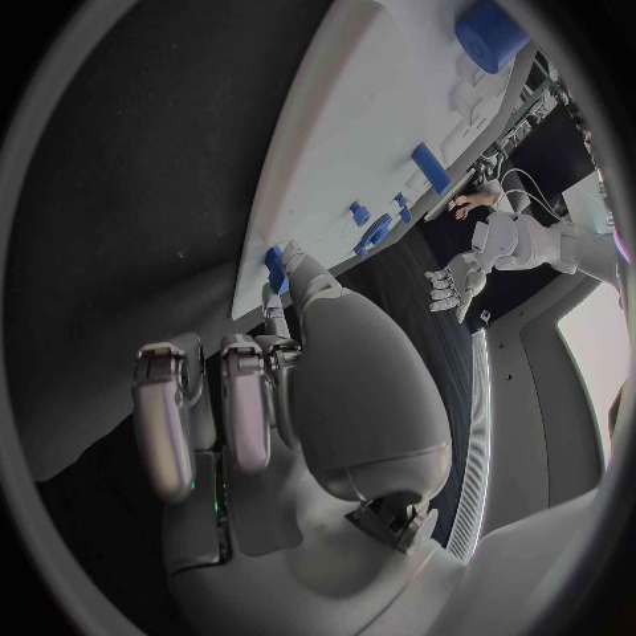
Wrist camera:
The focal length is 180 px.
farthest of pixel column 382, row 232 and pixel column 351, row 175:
pixel column 382, row 232
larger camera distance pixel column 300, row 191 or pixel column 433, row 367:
pixel column 433, row 367
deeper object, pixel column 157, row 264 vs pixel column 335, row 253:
pixel column 335, row 253
